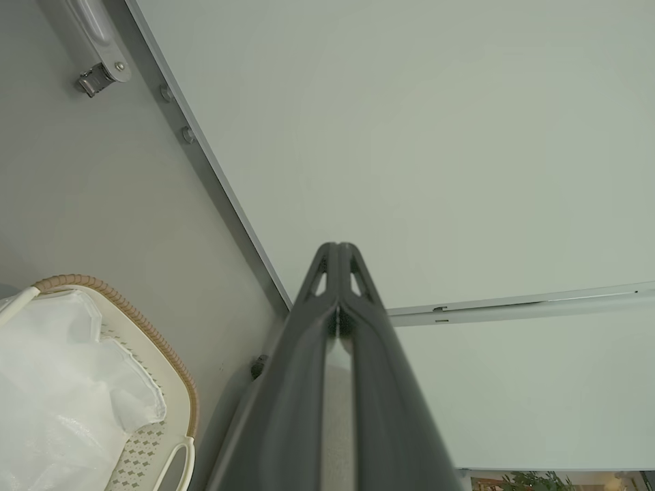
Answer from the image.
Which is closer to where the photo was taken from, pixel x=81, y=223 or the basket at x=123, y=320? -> The basket at x=123, y=320
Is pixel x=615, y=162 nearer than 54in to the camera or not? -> Yes
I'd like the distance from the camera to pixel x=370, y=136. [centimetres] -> 62.3cm
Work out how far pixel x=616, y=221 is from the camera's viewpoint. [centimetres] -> 64.4cm
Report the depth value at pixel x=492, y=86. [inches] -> 21.1in
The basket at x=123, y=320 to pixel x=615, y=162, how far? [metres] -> 0.818m
